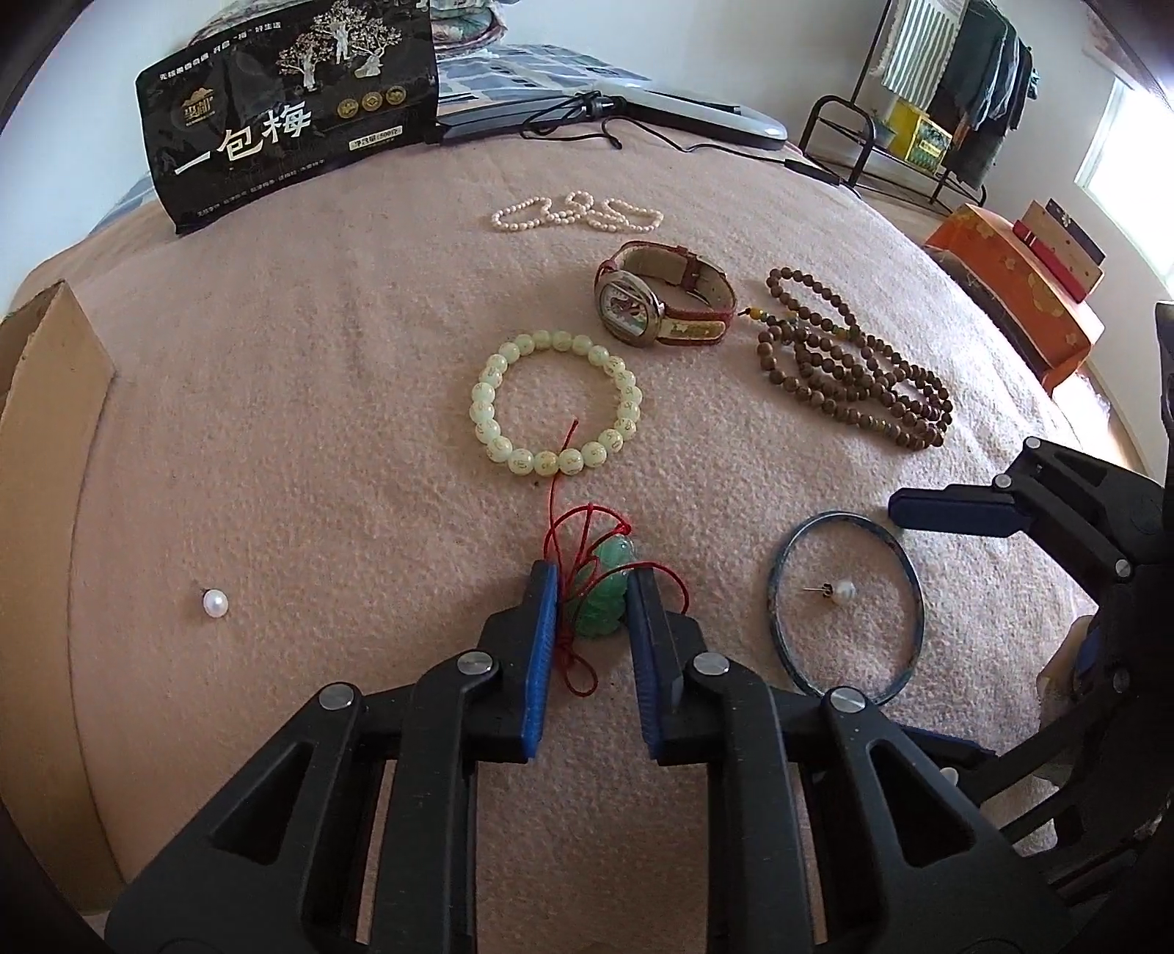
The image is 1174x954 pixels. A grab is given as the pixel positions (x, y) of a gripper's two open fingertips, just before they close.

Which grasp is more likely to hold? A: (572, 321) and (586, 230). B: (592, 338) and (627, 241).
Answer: B

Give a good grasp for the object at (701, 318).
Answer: [[576, 272], [751, 327]]

